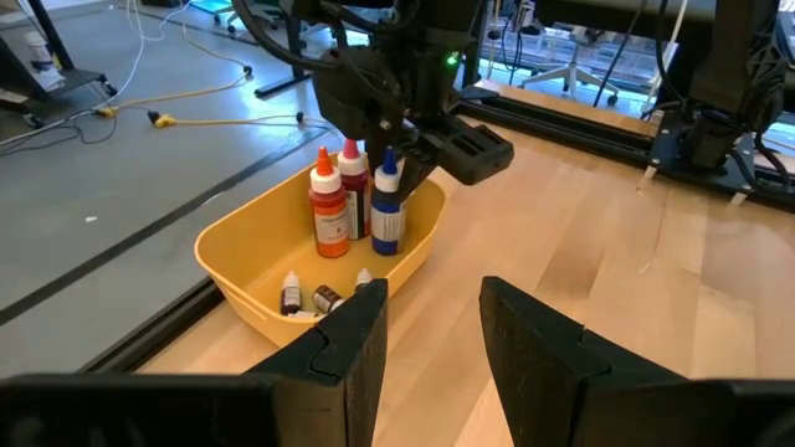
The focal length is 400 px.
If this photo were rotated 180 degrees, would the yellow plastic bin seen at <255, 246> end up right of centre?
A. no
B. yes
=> B
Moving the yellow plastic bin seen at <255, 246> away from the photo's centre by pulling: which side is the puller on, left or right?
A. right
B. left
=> B
